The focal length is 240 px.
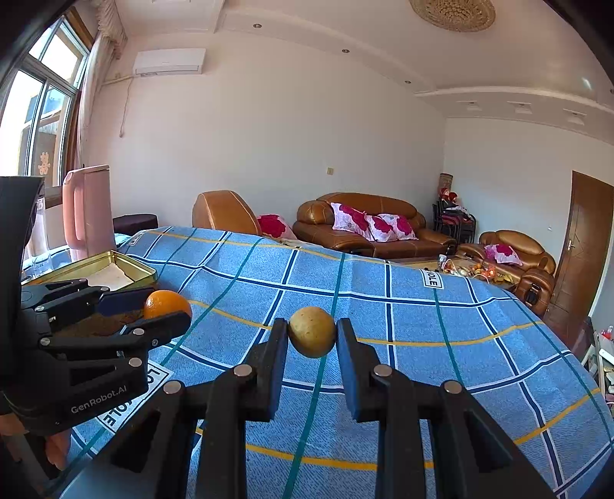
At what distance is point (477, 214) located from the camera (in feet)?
10.673

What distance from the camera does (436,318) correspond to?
0.972 ft

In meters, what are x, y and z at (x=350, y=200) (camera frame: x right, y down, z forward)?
(0.511, -0.789, 2.840)

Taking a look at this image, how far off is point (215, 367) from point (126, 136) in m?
2.734

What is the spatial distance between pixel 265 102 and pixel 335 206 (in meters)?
1.485

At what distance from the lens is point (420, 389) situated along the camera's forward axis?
6.8 centimetres

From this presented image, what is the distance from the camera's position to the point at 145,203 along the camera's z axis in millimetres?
2019

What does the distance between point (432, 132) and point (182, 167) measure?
404.7 centimetres

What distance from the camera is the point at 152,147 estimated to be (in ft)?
6.021

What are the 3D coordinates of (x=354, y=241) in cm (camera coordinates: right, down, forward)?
(42.2, -22.0, 222.7)

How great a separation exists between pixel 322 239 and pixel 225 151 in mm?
1430

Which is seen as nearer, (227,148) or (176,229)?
(176,229)

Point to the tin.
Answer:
(99, 268)

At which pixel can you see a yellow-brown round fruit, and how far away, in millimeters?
(312,337), 109 millimeters

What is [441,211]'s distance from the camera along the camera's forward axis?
3.453m

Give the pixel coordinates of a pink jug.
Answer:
[89,211]

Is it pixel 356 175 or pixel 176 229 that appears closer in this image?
pixel 176 229

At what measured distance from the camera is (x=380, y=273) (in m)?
0.366

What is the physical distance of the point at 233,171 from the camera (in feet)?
7.730

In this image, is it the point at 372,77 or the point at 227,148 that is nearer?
the point at 227,148
